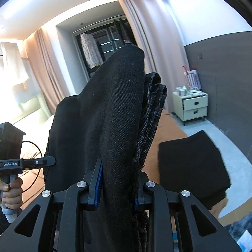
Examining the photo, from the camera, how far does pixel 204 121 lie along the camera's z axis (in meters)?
1.542

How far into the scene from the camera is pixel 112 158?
0.274ft

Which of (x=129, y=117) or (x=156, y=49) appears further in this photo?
(x=156, y=49)

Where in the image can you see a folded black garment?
(194, 165)

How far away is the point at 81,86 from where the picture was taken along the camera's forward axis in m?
2.063

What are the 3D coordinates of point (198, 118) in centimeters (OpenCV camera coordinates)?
(109.2, -12.3, 162.4)

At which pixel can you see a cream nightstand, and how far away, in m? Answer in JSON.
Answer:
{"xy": [192, 106], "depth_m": 1.415}

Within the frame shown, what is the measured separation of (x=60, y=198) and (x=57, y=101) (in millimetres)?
2095

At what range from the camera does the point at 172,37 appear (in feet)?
4.632

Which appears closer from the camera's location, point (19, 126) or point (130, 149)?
point (130, 149)

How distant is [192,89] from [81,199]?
1.905 meters

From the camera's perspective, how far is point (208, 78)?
4.153 feet

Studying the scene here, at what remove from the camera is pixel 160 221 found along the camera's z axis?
4.6 cm

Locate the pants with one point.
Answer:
(113, 116)

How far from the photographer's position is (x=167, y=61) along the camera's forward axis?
1.533 meters

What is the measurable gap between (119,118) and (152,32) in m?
1.869

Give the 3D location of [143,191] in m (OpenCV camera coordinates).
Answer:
(0.012, 0.042, 0.072)

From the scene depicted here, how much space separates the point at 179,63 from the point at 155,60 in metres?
0.379

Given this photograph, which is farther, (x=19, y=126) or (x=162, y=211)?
(x=19, y=126)

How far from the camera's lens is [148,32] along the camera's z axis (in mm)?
1358
